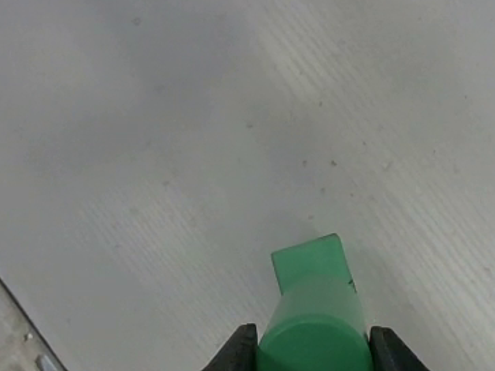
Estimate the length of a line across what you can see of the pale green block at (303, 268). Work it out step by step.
True size ≈ 2.9 cm
Opposite edges: (276, 276), (345, 257)
Apparent size = √((345 - 276)² + (276 - 257)²) = 72 px
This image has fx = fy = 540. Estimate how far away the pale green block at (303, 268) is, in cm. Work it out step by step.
Depth = focal length · true size / apparent size = 540 · 2.9 / 72 = 21.8 cm
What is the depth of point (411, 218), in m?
0.29
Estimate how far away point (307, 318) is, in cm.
12.7
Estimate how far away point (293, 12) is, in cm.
29.6
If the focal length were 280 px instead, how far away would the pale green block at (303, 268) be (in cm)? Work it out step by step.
Depth = focal length · true size / apparent size = 280 · 2.9 / 72 = 11.3 cm
